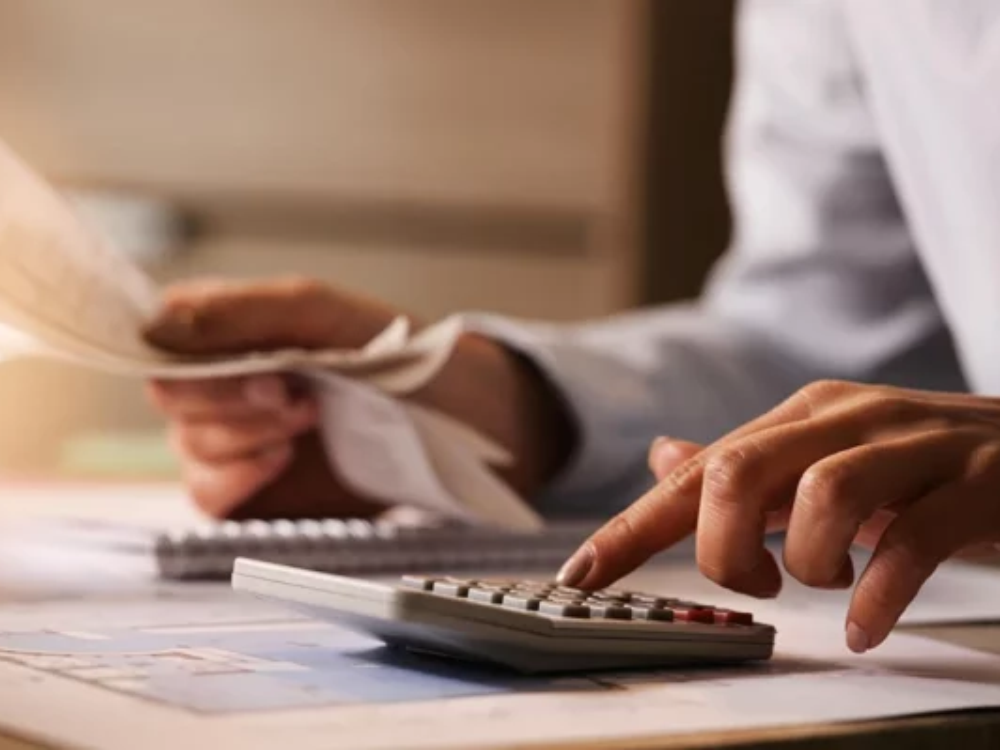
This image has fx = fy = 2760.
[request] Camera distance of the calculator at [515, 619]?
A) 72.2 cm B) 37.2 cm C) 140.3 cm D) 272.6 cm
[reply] A
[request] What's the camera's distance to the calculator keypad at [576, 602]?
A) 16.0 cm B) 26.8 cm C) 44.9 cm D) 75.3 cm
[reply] D
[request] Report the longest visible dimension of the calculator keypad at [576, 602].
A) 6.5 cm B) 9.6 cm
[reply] B
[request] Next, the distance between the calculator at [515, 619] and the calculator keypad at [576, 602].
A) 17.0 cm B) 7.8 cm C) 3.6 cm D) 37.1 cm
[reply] C
